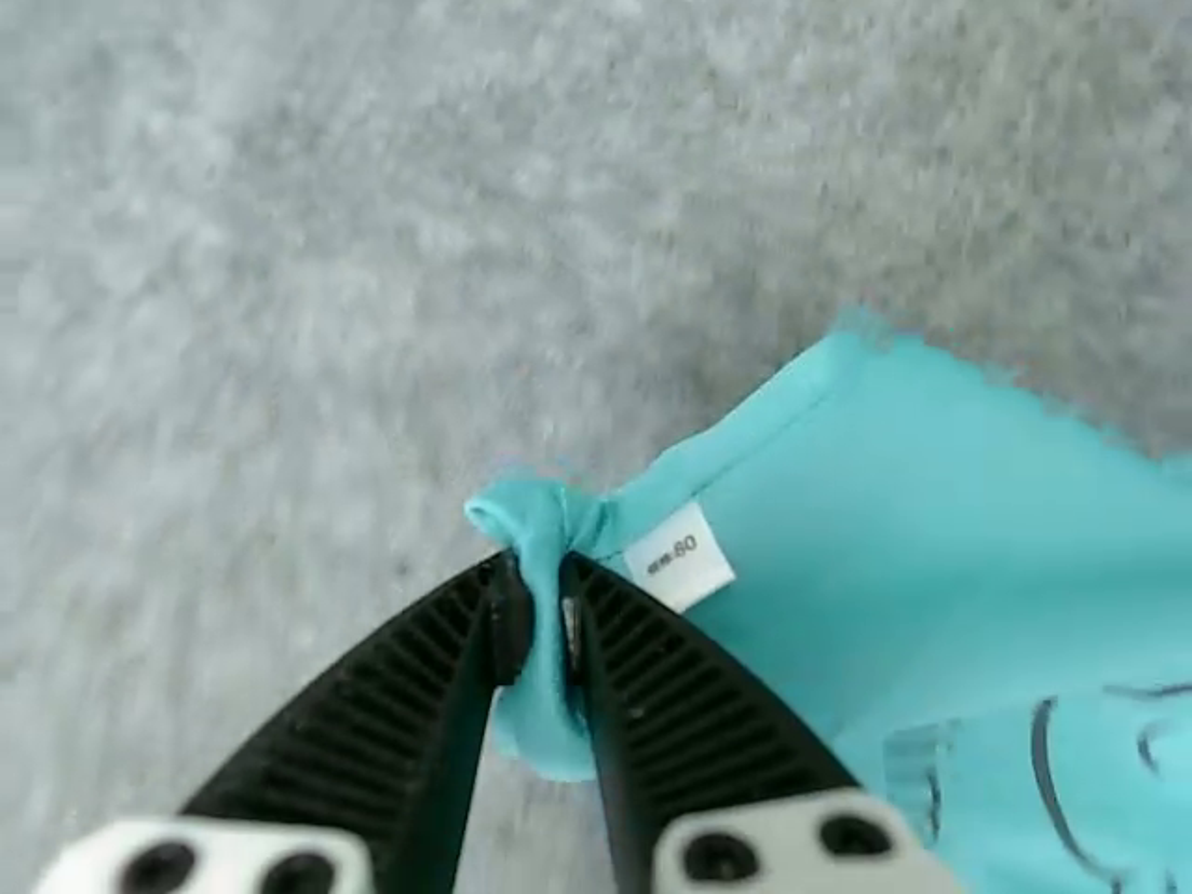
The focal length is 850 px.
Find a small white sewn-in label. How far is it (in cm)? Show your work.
Pixel: (678, 554)
Endpoints: (656, 529), (702, 599)
Size in pixels = sqrt((702 - 656)^2 + (599 - 529)^2) = 84 px
Physical size: about 1.3 cm
Distance from the camera = focal length * physical size / size in pixels = 850 * 1.3 / 84 = 13.2 cm
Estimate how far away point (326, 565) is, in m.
0.168
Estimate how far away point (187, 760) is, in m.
0.182
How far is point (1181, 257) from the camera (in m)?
0.154
